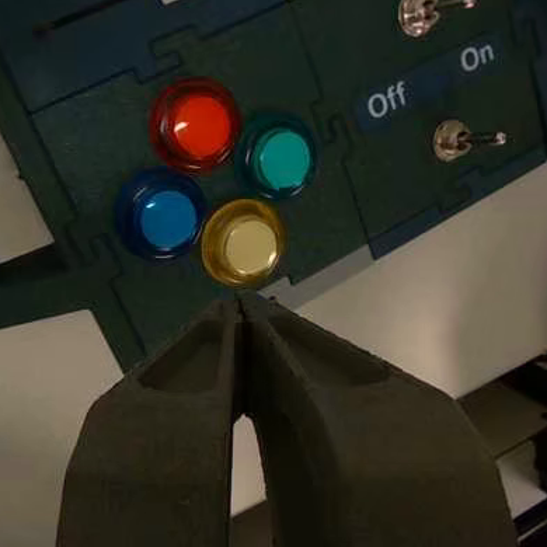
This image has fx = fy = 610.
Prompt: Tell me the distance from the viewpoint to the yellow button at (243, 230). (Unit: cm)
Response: 21.4 centimetres.

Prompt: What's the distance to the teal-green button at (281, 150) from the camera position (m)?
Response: 0.213 metres.

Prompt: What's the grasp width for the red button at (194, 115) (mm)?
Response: 30 millimetres.

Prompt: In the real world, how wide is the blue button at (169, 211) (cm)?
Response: 2.0 centimetres.

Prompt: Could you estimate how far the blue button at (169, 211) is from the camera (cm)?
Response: 20.3 centimetres.

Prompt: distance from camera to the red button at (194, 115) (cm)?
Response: 20.0 centimetres.

